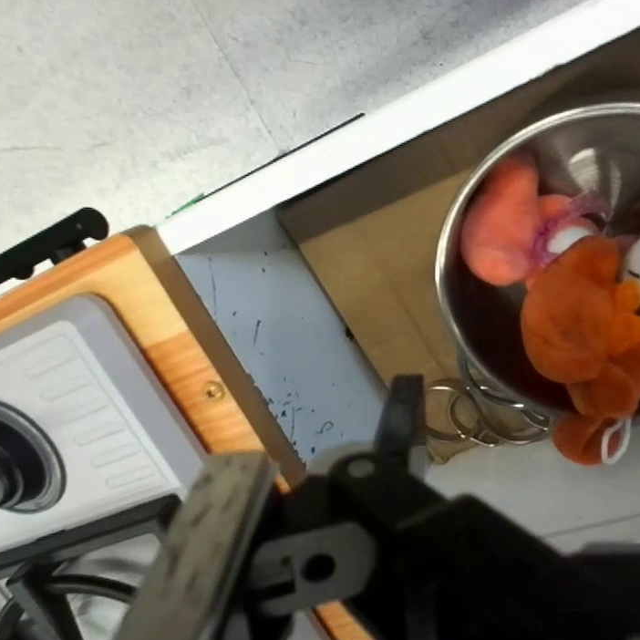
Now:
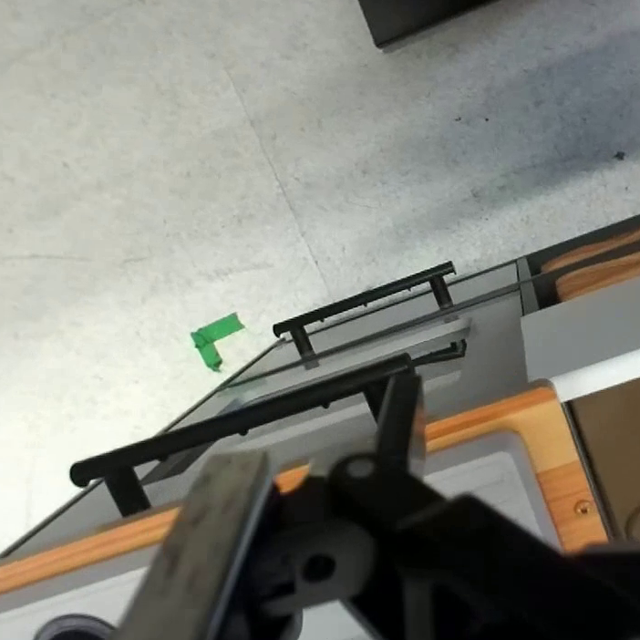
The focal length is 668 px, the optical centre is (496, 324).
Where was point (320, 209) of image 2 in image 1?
[264, 71]
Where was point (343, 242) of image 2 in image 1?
[293, 106]
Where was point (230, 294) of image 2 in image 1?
[194, 173]
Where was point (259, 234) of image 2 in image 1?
[209, 106]
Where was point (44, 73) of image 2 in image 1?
out of view
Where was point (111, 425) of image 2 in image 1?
hidden
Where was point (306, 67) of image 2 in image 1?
out of view
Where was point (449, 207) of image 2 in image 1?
[399, 54]
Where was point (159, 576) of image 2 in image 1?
on the gripper
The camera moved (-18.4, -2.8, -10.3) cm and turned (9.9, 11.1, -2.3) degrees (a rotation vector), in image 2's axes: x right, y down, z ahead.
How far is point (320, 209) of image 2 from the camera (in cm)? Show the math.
In image 1: (264, 71)
Lens distortion: small
With the camera's turn undone = (264, 71) rotated by (-9.9, -11.1, 2.3) degrees = (132, 168)
Parallax in x = 132 - 320 = -188 px
Pixels from centre = 132 - 496 = -364 px
Depth = (focal length * move right - pixels from centre * move ahead) / parallax = (668 * (-18.4) - (-364) * (-10.3)) / (-188) = (-12291.2 - 3749.2) / (-188) = -16040.4 / (-188) = 85.3 cm
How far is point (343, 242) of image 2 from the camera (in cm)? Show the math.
In image 1: (293, 106)
Lens distortion: small
With the camera's turn undone = (293, 106) rotated by (-9.9, -11.1, 2.3) degrees = (160, 206)
Parallax in x = 160 - 343 = -183 px
Pixels from centre = 160 - 496 = -336 px
Depth = (focal length * move right - pixels from centre * move ahead) / parallax = (668 * (-18.4) - (-336) * (-10.3)) / (-183) = (-12291.2 - 3460.8) / (-183) = -15752 / (-183) = 86.1 cm
